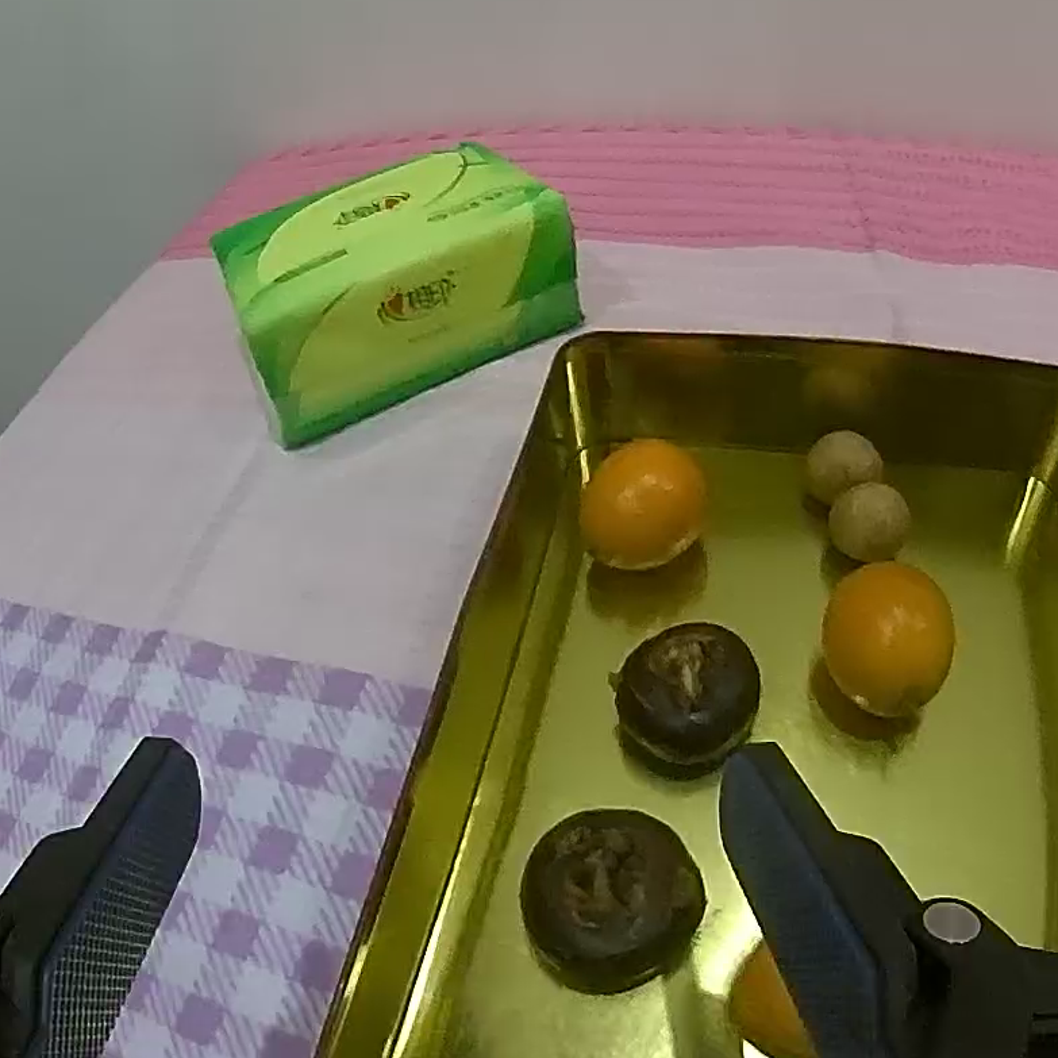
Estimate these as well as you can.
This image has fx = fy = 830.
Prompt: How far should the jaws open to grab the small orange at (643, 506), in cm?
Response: About 3.6 centimeters across.

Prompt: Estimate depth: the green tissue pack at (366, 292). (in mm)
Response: I'd say 290 millimeters.

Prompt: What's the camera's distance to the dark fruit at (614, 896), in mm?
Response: It's about 163 millimeters away.

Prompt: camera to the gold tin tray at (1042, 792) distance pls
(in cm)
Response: 17.1 centimeters or so.

